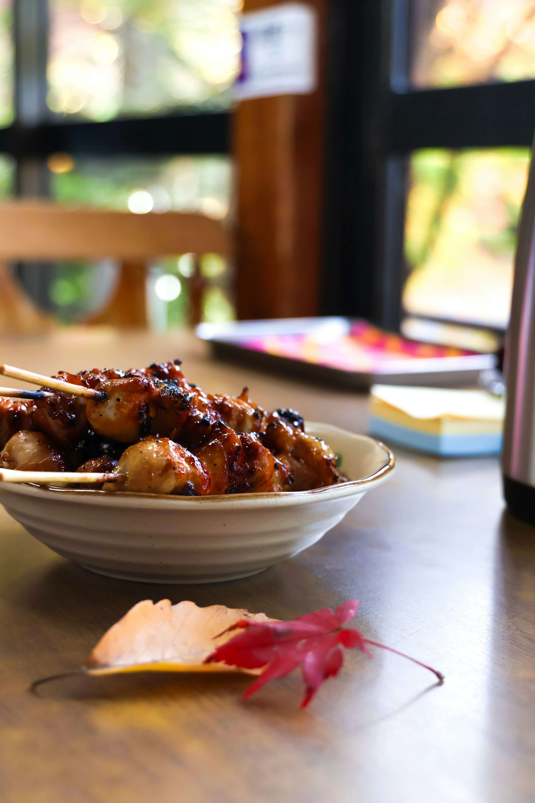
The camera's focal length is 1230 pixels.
Measured from the camera, the glazed chicken piece located at x=160, y=470 is 51.4 centimetres away.
Measured from the camera, the red maple leaf located at x=297, y=648 is 47.7 centimetres away.
Measured from the camera, the tan dried leaf located at x=167, y=638 is 48.1 centimetres away.
Measured from the camera, the rectangular tray located at x=326, y=372 is 103.7 centimetres away.
